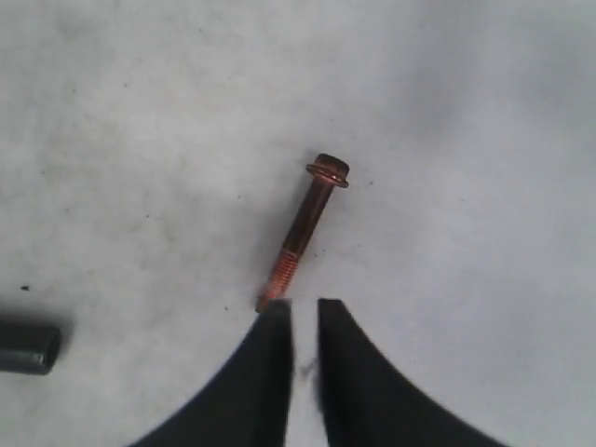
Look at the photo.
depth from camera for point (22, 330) The depth is 0.176 m.
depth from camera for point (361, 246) The depth is 0.207 m.
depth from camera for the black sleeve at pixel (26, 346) The depth is 0.168 m.
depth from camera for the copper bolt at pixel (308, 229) The depth is 0.196 m.
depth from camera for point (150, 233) The depth is 0.190 m.
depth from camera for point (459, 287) The depth is 0.215 m.
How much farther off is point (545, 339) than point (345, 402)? Roughly 0.150 m.
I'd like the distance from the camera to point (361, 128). Estimated at 0.210 m.
